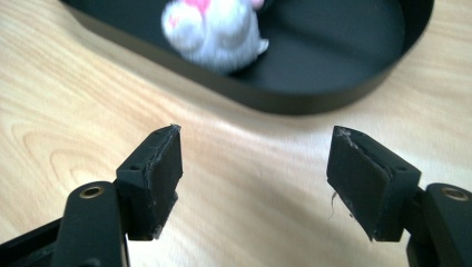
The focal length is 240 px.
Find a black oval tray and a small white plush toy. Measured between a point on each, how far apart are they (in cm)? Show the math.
Black oval tray: at (341, 40), depth ≈ 16.7 cm
Small white plush toy: at (210, 27), depth ≈ 13.1 cm
Offset across the image ≈ 8.7 cm
Depth offset = 16.7 - 13.1 = 3.6 cm
Distance = sqrt(offset across the image^2 + depth offset^2) = sqrt(8.7^2 + 3.6^2) = 9.4 cm
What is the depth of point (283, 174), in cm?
14.1
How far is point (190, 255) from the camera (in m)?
0.13
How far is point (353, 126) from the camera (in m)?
0.15
